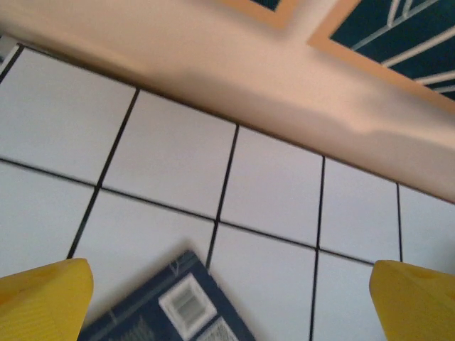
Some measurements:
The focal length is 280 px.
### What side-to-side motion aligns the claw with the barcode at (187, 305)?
left by 0.031 metres

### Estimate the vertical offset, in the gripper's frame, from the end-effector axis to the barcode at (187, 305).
down by 0.109 metres

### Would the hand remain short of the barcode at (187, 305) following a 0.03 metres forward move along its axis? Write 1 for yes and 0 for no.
1

